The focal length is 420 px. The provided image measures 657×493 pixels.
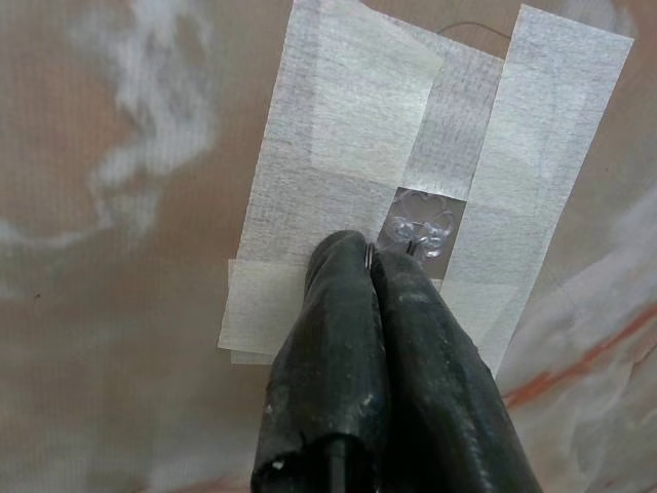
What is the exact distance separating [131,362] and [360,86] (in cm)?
9.2

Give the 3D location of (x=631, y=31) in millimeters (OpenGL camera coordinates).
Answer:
(76, 51, -103)

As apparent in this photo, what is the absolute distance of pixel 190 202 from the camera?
0.314ft

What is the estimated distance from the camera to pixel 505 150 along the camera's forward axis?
10.9cm

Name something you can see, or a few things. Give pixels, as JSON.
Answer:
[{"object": "thin wire ring", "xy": [369, 261]}, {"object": "taped clear hook", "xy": [416, 222]}]

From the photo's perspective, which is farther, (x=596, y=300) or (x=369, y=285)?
(x=596, y=300)

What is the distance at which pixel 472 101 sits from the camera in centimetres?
10.1

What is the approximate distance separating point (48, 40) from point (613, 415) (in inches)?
10.01

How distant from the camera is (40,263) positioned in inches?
3.70

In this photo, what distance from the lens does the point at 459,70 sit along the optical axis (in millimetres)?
97

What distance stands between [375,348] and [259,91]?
59 mm

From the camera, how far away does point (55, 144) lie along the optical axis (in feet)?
0.275

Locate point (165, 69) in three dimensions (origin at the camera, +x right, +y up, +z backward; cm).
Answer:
(-3.2, 3.3, -8.3)

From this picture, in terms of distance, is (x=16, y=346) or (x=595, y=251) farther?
(x=595, y=251)

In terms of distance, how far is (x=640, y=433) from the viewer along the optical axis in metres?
0.214

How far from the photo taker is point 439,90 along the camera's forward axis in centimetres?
9.7

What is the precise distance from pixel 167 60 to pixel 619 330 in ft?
0.606

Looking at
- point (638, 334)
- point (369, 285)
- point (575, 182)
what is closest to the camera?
point (369, 285)
